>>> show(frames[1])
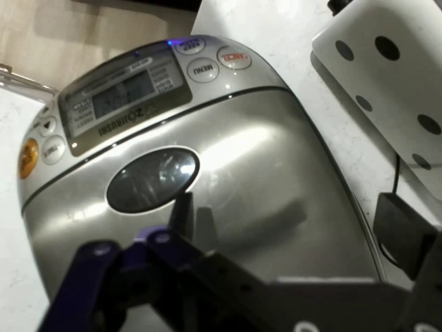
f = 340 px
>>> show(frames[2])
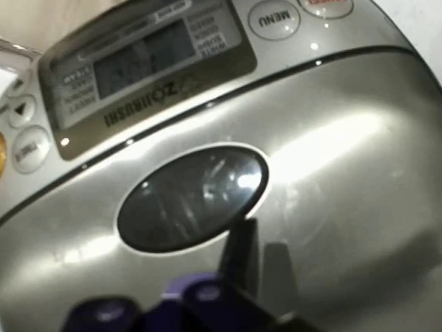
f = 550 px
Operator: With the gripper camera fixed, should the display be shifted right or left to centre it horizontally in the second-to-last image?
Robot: Right
